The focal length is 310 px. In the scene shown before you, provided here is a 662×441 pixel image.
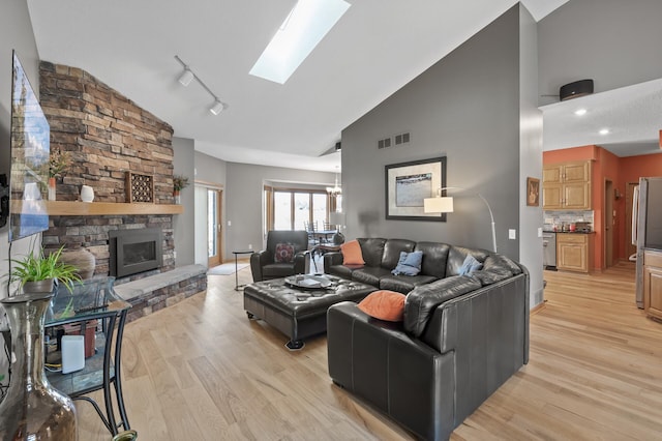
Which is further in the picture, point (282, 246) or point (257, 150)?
point (257, 150)

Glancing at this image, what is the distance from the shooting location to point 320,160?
28.0 feet

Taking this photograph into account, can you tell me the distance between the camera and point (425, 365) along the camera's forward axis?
1.74m

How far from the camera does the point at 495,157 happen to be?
4.16 metres

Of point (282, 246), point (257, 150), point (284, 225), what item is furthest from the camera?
point (284, 225)

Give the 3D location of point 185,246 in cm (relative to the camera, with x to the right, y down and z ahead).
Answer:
(-274, 50, 585)

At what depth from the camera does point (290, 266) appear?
16.5 feet

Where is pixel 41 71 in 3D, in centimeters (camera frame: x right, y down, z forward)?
(-321, -165, 345)

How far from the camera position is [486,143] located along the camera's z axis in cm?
426

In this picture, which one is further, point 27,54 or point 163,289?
point 163,289

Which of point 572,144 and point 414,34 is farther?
point 572,144

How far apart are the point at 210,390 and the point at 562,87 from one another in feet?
17.7

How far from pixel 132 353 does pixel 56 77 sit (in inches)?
125

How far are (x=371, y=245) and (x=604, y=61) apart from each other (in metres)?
3.96

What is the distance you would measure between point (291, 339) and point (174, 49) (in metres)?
3.29

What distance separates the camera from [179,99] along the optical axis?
173 inches

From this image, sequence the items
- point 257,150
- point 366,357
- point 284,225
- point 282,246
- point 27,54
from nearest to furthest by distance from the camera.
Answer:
point 366,357
point 27,54
point 282,246
point 257,150
point 284,225

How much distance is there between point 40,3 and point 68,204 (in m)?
1.85

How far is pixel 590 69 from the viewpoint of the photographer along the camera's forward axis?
160 inches

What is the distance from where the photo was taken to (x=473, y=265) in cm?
353

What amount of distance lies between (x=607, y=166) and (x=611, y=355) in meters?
6.02

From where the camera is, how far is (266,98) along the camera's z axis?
4664 millimetres

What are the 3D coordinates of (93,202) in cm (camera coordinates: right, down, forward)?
(-285, -22, 373)
